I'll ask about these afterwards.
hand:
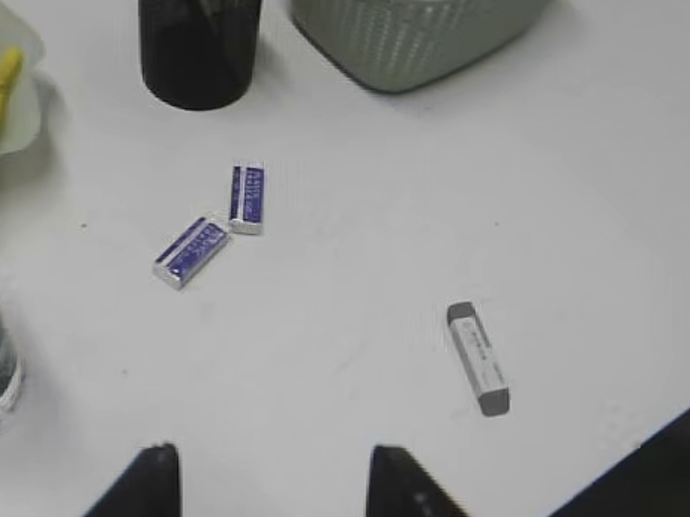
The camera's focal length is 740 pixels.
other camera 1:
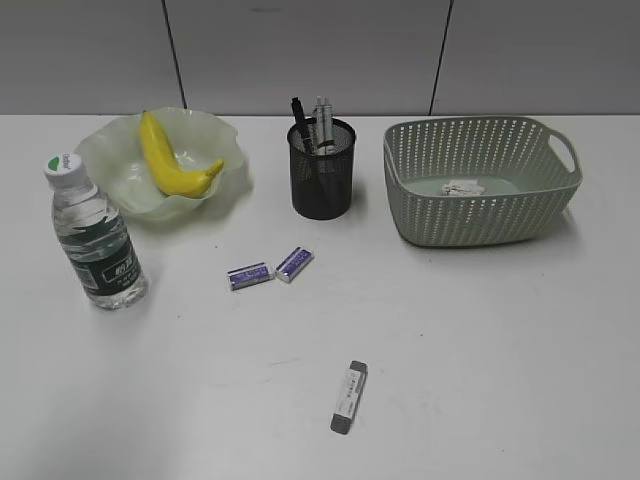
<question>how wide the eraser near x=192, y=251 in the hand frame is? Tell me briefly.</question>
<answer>The eraser near x=192, y=251 in the hand frame: about 23 mm.</answer>
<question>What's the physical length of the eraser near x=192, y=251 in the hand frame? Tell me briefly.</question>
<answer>Around 48 mm long.</answer>
